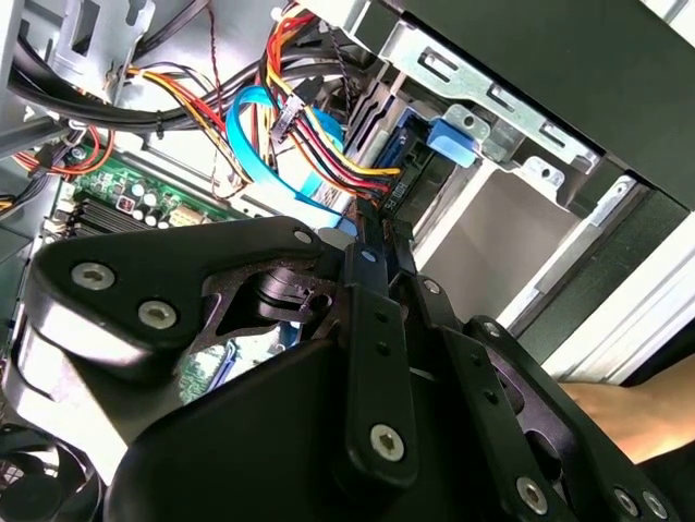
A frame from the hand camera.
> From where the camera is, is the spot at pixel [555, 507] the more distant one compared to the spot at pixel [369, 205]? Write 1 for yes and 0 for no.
0
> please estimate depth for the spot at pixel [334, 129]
approx. 201 mm
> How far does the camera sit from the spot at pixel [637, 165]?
approx. 142 mm
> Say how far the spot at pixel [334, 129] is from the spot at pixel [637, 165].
approx. 122 mm
